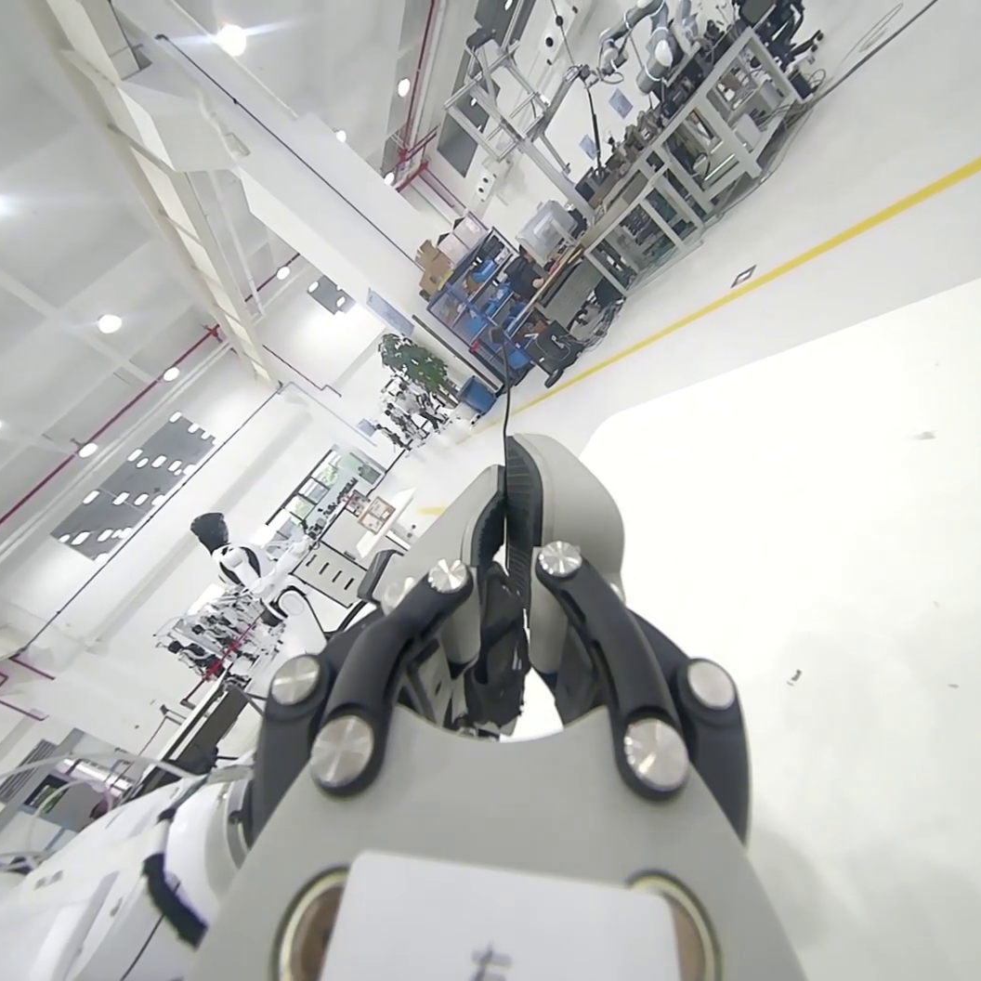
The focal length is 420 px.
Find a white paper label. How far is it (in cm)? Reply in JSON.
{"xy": [410, 918], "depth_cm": 5.0}
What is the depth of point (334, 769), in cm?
6.4
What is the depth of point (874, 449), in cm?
32.2
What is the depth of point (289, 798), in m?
0.062
